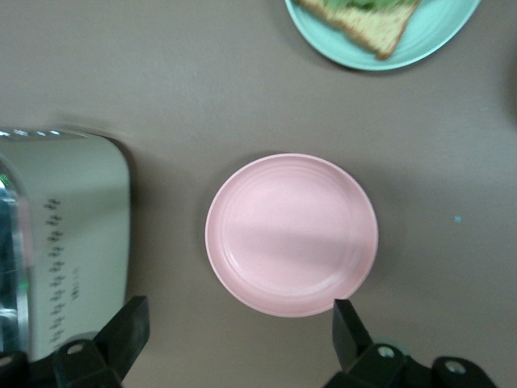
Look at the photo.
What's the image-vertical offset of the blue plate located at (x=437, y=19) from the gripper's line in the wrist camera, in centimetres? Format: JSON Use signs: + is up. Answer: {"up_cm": 22.9}
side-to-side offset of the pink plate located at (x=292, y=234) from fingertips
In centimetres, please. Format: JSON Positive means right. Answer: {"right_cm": 4.8}
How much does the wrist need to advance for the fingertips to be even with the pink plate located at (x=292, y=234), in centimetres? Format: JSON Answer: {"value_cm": 22.0}
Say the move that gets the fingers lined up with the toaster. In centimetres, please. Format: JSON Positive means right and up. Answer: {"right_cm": -15.5, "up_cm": 7.0}
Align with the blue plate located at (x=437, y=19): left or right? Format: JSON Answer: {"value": "right"}
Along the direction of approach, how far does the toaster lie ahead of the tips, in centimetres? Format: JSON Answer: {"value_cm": 10.4}
